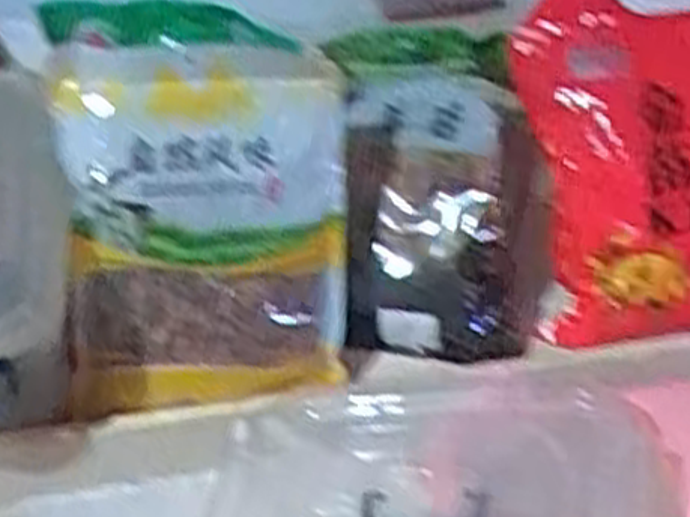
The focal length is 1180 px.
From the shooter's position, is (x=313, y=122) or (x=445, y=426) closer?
(x=445, y=426)

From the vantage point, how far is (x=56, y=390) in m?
1.072

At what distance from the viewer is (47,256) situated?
0.969 m

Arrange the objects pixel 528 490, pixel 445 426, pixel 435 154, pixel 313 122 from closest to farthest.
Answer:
1. pixel 528 490
2. pixel 445 426
3. pixel 313 122
4. pixel 435 154

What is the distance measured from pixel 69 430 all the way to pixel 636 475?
0.492 m

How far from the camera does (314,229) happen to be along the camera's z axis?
1.085 meters

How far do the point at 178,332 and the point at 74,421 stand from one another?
121 millimetres

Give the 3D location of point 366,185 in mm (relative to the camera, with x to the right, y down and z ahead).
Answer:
(20, -71, 1142)

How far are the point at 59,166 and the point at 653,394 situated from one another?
0.537 m

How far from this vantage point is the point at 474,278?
3.697 ft

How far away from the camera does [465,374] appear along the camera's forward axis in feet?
3.464

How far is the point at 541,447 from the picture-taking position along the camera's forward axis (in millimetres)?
894

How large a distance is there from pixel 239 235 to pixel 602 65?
372 millimetres

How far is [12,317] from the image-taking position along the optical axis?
93.8 cm

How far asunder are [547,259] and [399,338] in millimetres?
166

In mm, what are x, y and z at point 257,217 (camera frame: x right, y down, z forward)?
(-79, -38, 1074)

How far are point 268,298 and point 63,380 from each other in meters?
0.203

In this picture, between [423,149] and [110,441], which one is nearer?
[110,441]

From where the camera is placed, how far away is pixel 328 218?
1086 mm

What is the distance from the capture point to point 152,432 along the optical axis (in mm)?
1039

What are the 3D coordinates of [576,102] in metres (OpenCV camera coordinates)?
(0.214, -0.144, 1.079)

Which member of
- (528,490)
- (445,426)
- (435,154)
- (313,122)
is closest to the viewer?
(528,490)
